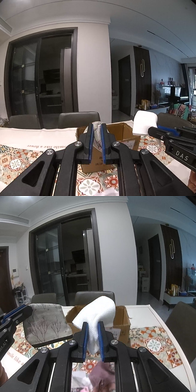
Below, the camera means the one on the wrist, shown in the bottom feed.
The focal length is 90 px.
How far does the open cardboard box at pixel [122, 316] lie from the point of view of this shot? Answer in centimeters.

Maybe 39.9 centimeters.

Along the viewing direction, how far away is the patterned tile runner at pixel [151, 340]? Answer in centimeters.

Maybe 33.8 centimeters.

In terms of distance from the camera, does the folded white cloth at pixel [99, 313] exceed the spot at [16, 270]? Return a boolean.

false

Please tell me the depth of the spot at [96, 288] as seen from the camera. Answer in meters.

1.668 meters, roughly.

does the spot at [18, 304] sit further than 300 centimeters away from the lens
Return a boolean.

false

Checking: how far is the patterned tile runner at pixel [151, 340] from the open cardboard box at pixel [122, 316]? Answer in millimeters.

Just about 191 millimeters.

